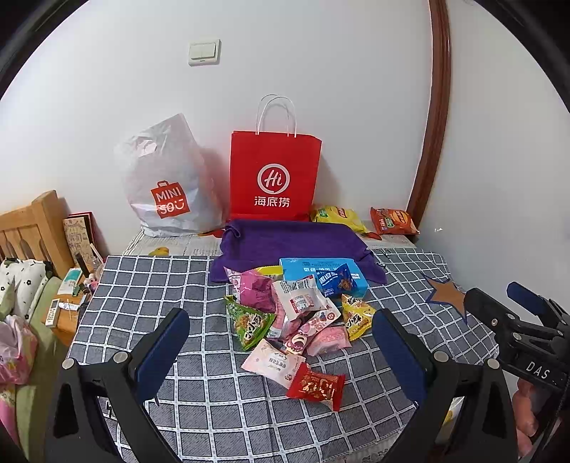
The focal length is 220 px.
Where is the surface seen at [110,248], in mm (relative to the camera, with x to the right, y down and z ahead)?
(-685, 2, 685)

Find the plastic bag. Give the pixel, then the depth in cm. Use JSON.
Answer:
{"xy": [167, 182], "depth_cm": 46.0}

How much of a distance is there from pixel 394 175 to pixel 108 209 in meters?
1.06

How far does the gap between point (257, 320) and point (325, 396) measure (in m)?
0.15

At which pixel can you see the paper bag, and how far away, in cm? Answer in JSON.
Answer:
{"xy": [275, 178], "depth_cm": 55.0}

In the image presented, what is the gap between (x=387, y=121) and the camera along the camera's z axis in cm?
58.2

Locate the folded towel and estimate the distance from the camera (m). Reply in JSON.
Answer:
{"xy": [292, 242], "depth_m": 0.571}

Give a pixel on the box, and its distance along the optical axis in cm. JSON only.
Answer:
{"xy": [301, 269], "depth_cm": 38.6}

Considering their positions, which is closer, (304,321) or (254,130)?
(304,321)

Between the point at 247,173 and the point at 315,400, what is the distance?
1.670 ft

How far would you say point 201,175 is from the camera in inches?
19.43

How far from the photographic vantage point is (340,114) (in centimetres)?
56.2

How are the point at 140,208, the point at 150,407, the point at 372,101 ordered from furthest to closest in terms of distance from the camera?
1. the point at 372,101
2. the point at 140,208
3. the point at 150,407

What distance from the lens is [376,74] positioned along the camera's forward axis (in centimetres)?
48.4

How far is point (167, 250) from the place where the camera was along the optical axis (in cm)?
49.1

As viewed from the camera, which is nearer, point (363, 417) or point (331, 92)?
point (363, 417)

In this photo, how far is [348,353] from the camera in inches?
11.57

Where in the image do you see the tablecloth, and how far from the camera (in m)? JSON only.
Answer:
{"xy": [150, 285], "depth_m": 0.378}

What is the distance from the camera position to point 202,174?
0.50 metres

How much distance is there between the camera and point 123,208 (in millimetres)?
616

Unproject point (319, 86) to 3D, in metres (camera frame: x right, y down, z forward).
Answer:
(0.111, -0.470, 0.503)

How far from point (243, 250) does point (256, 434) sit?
397 mm
